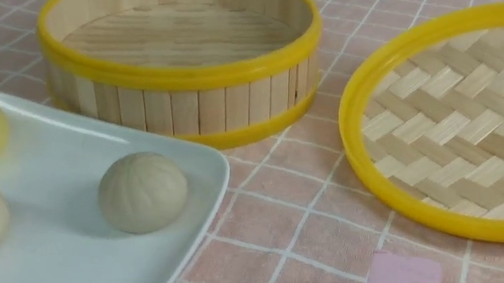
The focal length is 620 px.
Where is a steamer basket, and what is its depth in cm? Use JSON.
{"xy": [180, 40], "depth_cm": 54.0}
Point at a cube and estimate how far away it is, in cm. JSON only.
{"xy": [397, 271], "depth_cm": 30.5}
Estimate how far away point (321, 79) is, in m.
0.54
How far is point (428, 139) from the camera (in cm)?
44.4
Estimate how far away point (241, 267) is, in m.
0.35
